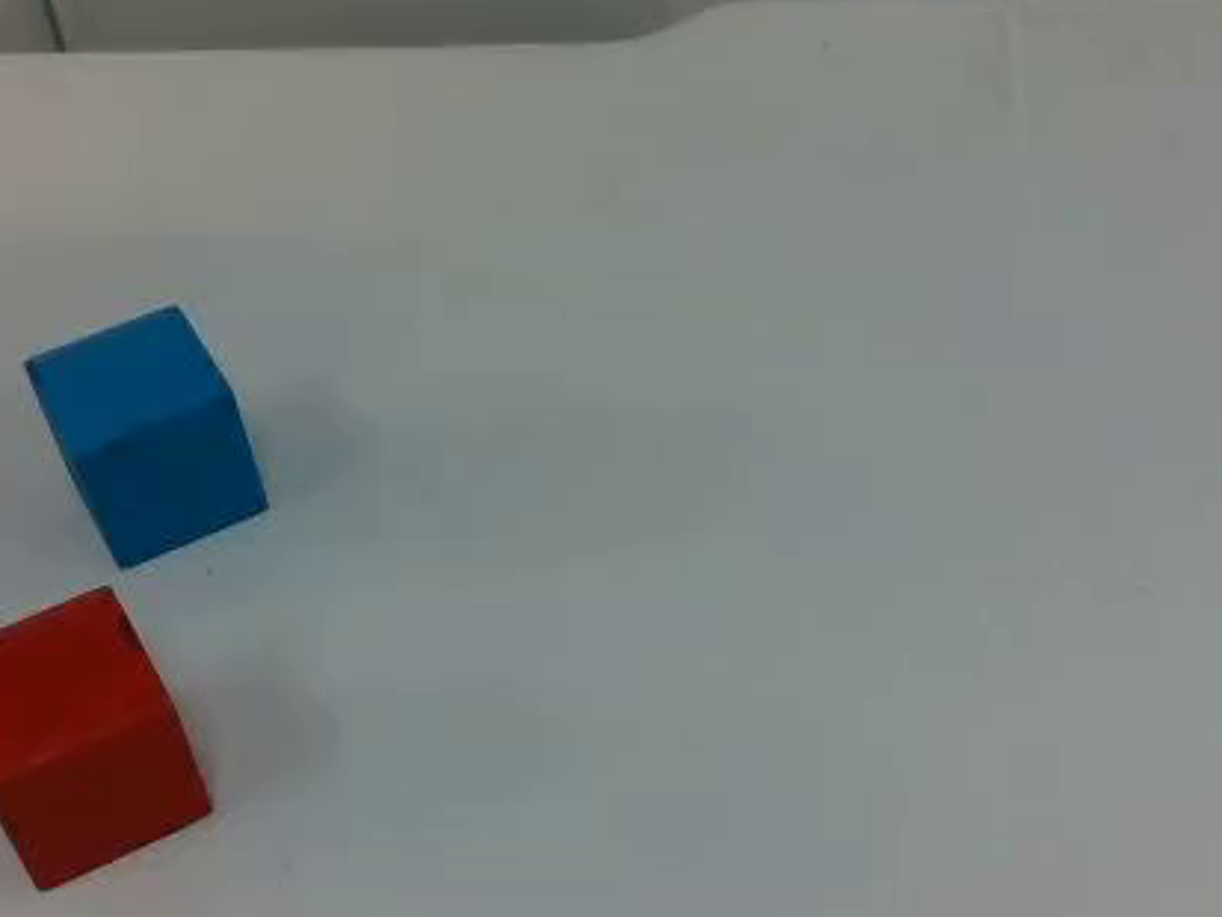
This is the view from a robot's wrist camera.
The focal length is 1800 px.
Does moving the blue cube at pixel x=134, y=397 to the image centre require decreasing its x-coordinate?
no
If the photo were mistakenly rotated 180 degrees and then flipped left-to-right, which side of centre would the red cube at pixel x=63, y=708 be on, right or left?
left
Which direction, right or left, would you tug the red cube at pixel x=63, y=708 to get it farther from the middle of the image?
left
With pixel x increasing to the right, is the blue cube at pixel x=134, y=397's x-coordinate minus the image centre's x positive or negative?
negative
